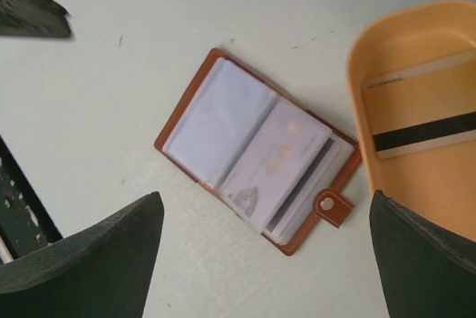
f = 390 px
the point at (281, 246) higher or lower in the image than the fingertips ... lower
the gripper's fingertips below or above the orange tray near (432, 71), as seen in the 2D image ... below
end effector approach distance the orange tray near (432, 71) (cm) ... 14.7
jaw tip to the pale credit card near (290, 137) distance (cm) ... 15.0
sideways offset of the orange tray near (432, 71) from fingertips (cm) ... right by 12.2
